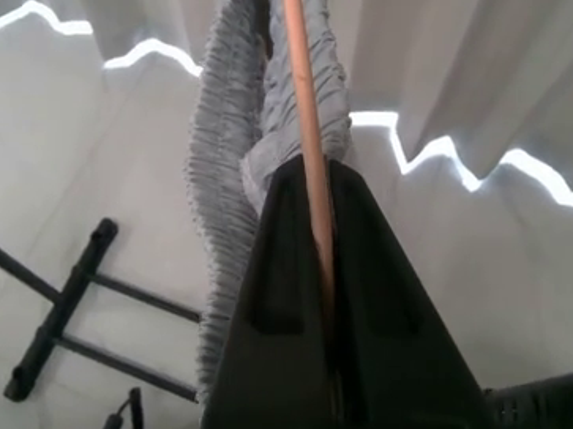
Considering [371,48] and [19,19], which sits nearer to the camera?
[371,48]

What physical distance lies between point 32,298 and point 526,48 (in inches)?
42.75

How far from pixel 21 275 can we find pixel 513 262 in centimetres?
100.5

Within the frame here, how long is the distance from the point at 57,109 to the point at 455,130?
3.194 ft

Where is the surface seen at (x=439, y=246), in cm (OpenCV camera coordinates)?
(34.3, 7.1, 116.1)

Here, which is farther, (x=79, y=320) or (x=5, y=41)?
(x=5, y=41)

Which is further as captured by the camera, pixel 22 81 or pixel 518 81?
pixel 22 81

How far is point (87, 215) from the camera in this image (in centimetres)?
116.3

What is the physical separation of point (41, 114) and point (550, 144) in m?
1.204

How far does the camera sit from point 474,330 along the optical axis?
1088mm

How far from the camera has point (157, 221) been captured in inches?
45.75

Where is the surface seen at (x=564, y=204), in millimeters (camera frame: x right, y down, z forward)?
(646, -25, 1199)

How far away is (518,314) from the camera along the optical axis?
110.3 centimetres

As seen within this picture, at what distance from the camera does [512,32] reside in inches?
33.36

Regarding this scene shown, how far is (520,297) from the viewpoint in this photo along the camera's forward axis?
1.119 m

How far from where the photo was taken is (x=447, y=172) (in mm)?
1227

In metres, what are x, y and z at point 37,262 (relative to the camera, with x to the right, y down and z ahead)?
(-0.554, 0.106, 1.113)

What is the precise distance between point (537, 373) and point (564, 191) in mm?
424

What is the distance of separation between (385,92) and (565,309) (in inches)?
24.14

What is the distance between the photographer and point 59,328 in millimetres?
1045

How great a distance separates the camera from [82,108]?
127.2 centimetres
